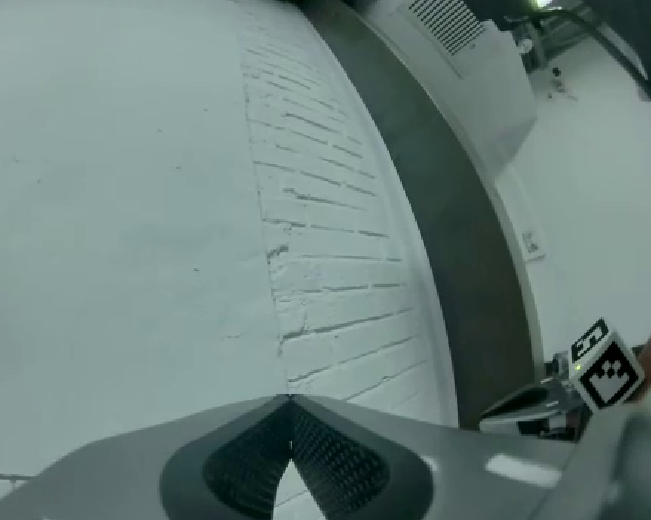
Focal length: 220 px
lens-to-surface at (126,357) distance: 0.16m
nearest pick (the surface at (119,289), the surface at (255,328)): the surface at (119,289)
which farther the surface at (183,194) vs the surface at (418,295): the surface at (418,295)
